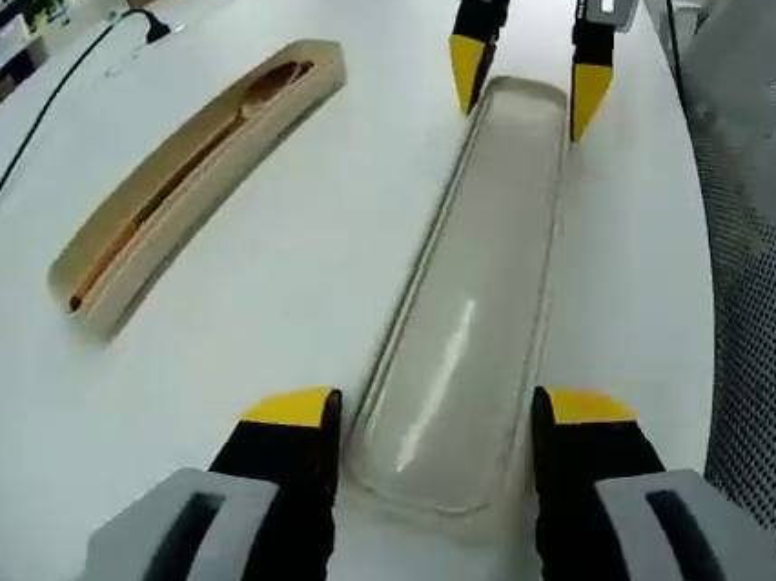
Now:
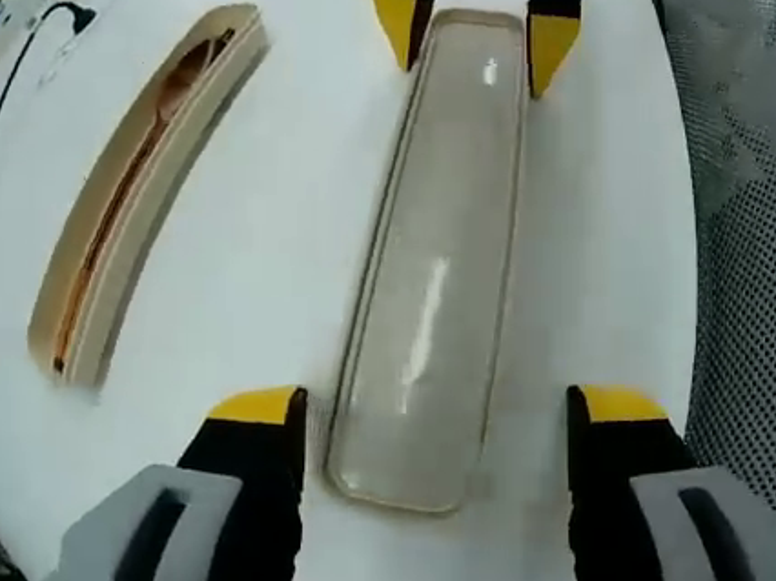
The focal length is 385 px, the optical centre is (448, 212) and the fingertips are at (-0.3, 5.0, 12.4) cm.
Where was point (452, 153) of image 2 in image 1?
[499, 188]
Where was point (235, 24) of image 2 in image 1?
[316, 57]
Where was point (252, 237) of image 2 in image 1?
[306, 235]
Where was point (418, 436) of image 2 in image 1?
[440, 446]
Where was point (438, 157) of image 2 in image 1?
[485, 192]
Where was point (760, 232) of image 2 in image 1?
[772, 302]
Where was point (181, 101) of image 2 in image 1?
[261, 106]
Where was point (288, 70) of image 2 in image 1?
[358, 105]
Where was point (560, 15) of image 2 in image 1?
[596, 63]
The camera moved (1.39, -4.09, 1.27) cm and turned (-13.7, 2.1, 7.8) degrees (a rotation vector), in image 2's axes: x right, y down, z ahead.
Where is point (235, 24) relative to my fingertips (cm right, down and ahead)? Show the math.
In image 1: (316, 57)
Lens distortion: too large to triangulate
Depth ≈ 19.2 cm
Right of the camera ≈ -13.2 cm
Down from the camera ≈ -11.7 cm
From the fingertips = (right, down, depth) - fingertips = (-13.2, -11.7, 19.2) - (-0.3, 5.0, 12.4) = (-12.9, -16.7, 6.8) cm
Would closing now pinch that exact spot? no
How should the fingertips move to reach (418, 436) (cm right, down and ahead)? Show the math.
In image 1: (440, 446)
Lens distortion: too large to triangulate
Depth ≈ 11.4 cm
Right of the camera ≈ -1.0 cm
Down from the camera ≈ 7.6 cm
From the fingertips = (right, down, depth) - fingertips = (-1.0, 7.6, 11.4) - (-0.3, 5.0, 12.4) = (-0.7, 2.6, -1.0) cm
Would closing now pinch that exact spot? no
